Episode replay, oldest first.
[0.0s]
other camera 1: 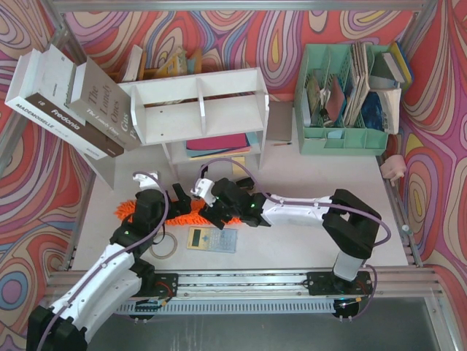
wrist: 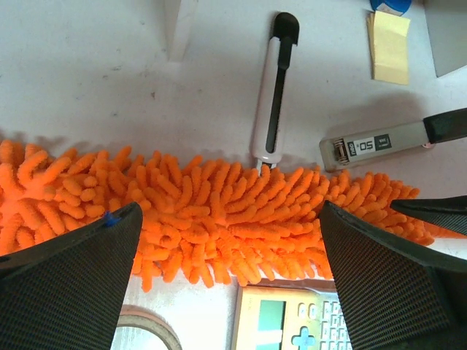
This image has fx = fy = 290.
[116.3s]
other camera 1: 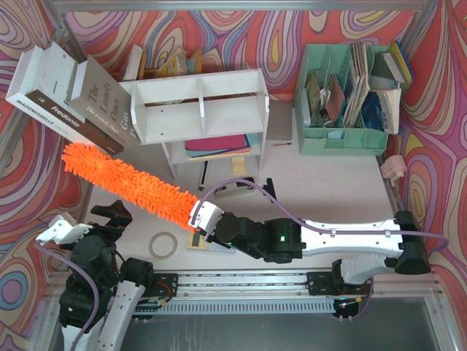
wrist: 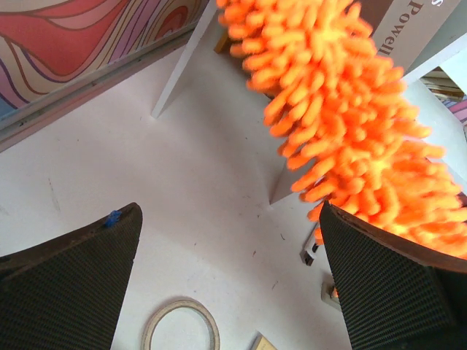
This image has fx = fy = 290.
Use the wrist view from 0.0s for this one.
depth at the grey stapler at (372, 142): 25 centimetres
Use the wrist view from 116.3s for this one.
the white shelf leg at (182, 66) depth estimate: 35 centimetres
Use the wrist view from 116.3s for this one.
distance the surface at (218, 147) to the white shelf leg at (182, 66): 17 centimetres
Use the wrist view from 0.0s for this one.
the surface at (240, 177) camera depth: 23 centimetres
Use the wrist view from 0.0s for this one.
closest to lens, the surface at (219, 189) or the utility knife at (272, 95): the surface at (219, 189)
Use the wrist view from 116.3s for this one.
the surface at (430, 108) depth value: 37 centimetres
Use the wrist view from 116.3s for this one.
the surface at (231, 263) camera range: 40 centimetres
